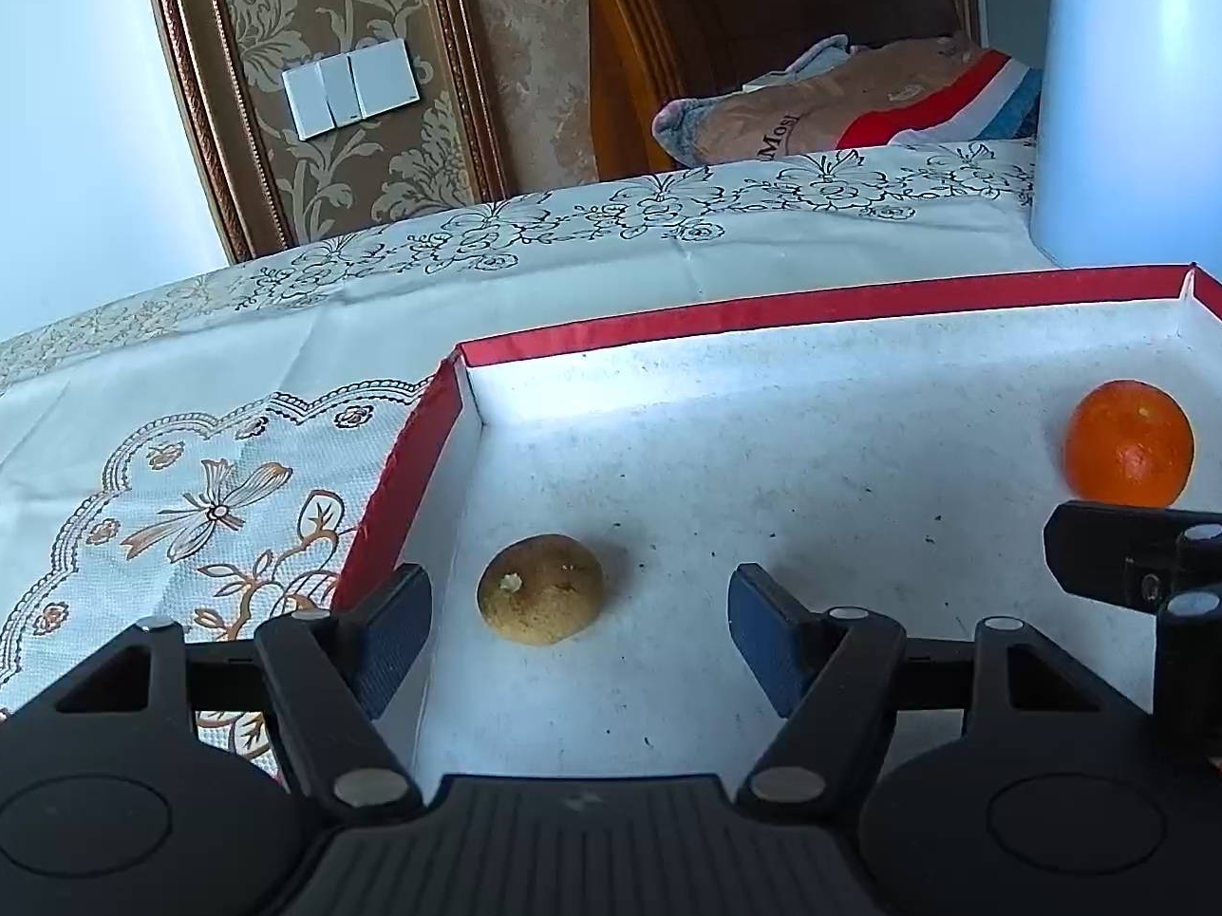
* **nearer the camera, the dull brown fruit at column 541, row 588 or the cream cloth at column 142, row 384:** dull brown fruit
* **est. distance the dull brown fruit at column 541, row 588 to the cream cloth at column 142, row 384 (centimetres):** 32.7
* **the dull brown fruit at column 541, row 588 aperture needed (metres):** 0.031
